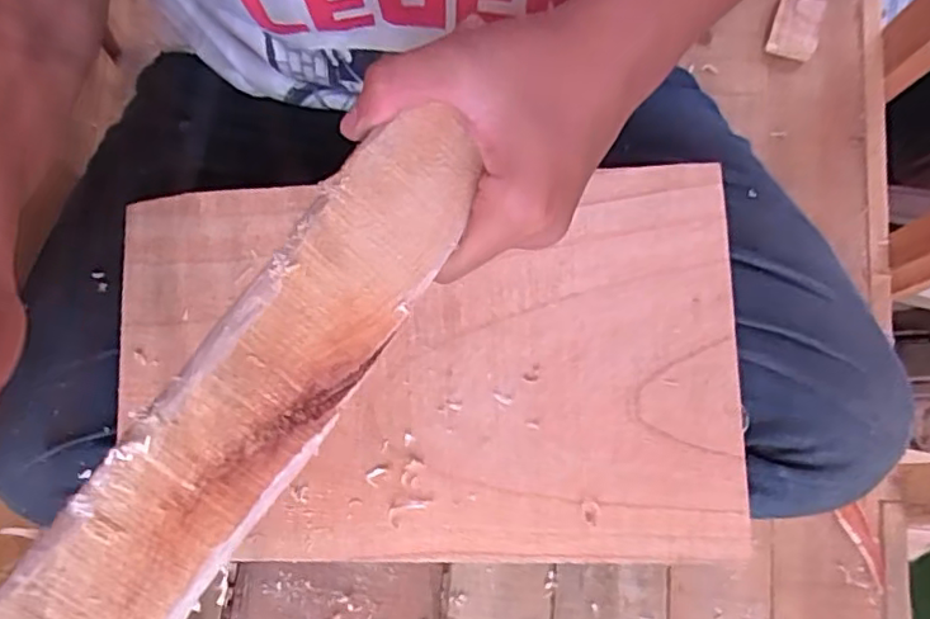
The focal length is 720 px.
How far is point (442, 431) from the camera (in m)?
0.379
